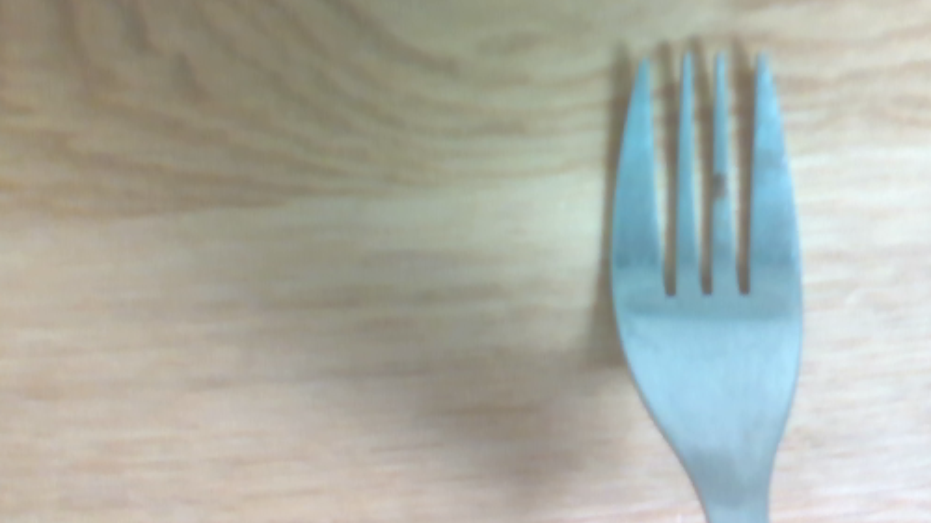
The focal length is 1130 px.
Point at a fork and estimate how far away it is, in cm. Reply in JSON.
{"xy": [712, 352], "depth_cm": 15.8}
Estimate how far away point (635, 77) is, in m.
0.170
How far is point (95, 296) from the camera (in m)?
0.173
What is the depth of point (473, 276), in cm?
17.2
